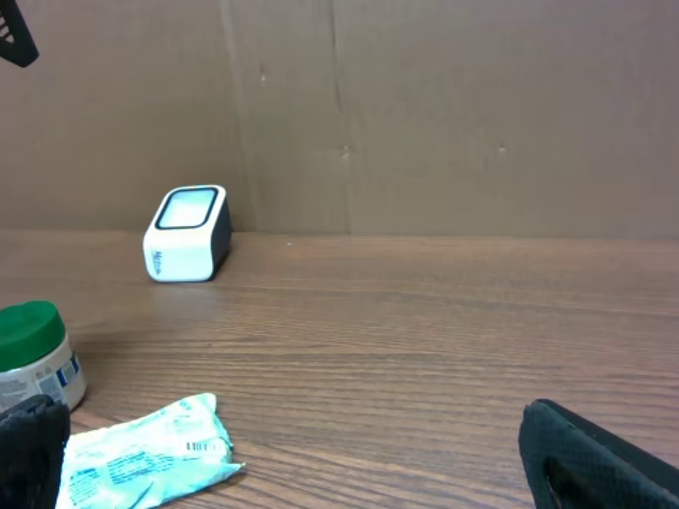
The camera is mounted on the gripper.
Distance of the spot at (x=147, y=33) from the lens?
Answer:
61.3 centimetres
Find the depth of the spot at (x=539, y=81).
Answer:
52.1 centimetres
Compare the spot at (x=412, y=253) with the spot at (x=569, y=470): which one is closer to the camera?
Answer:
The spot at (x=569, y=470)
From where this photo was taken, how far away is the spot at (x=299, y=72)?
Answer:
58.4 centimetres
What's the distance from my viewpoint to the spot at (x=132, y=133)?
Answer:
69.1 centimetres
